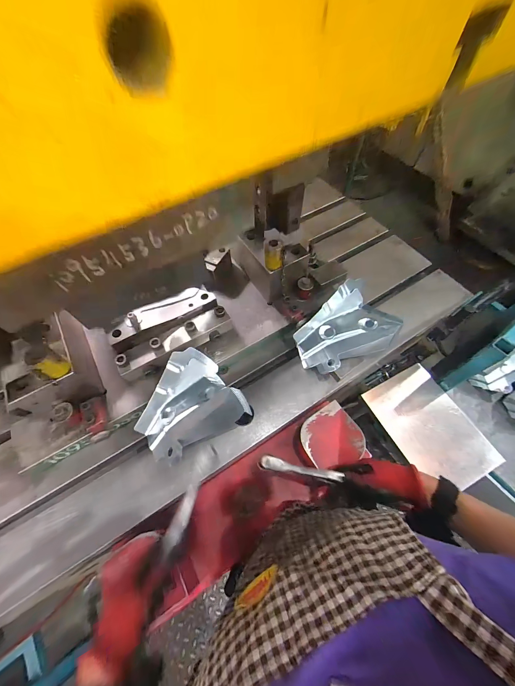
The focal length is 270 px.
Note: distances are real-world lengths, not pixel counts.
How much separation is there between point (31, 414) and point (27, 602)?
0.324 m

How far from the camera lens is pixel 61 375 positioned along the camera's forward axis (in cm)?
46.8

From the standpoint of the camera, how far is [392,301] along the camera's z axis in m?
0.864

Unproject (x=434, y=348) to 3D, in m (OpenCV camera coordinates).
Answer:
(0.625, 0.020, 0.942)

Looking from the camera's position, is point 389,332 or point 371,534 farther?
point 389,332

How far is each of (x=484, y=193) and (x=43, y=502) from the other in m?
2.925

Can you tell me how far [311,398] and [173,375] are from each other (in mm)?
304

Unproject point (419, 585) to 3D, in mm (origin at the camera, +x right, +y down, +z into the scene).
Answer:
(114, 171, 188)

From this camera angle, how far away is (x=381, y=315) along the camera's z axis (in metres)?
0.604

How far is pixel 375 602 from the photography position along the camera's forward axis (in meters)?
0.187

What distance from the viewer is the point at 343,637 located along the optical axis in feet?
0.604

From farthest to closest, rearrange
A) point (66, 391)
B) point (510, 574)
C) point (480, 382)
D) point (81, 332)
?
point (480, 382) > point (81, 332) > point (66, 391) > point (510, 574)

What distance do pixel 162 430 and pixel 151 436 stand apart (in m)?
0.035

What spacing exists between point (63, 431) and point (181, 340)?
0.954ft

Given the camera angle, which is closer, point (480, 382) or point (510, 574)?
point (510, 574)

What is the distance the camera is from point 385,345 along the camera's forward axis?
2.006ft

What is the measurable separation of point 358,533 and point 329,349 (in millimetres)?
390

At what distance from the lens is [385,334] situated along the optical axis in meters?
0.564

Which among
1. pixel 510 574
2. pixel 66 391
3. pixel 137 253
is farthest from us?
pixel 66 391

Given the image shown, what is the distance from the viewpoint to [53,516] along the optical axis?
20.41 inches

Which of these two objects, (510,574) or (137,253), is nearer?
(510,574)

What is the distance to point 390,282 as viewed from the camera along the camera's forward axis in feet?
2.885

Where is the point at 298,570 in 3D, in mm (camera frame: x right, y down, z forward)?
(36, 196, 229)
